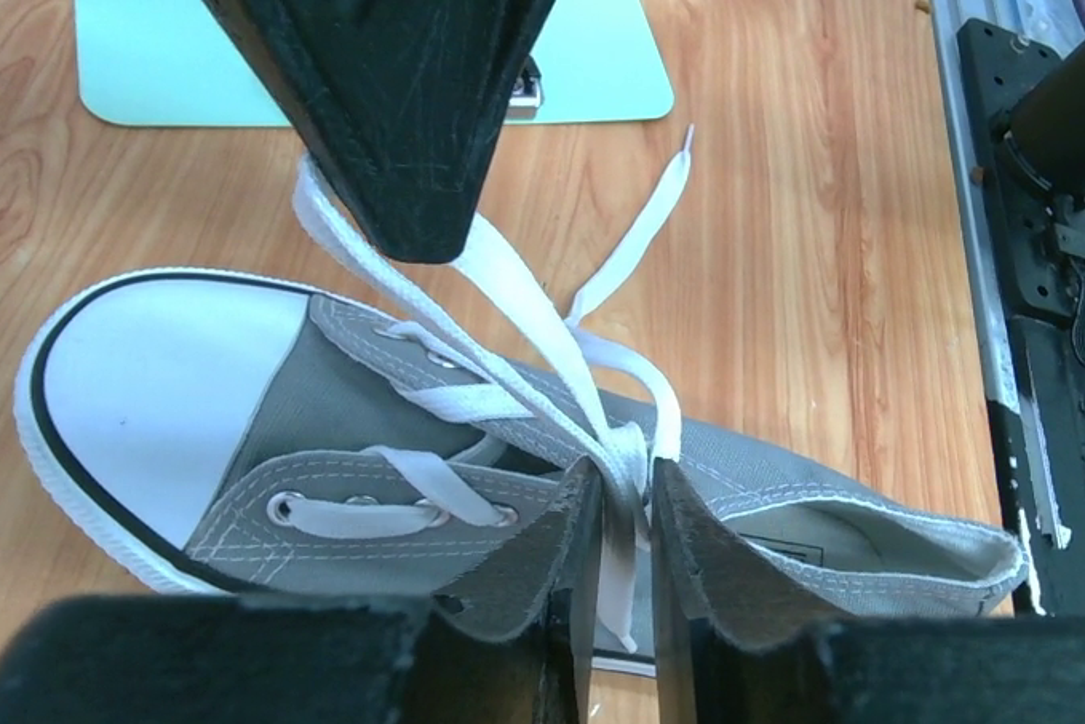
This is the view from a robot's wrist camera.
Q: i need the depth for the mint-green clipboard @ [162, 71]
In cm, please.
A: 23.8
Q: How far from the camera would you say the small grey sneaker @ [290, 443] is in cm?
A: 16.3
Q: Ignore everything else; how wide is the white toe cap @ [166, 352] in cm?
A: 5.0
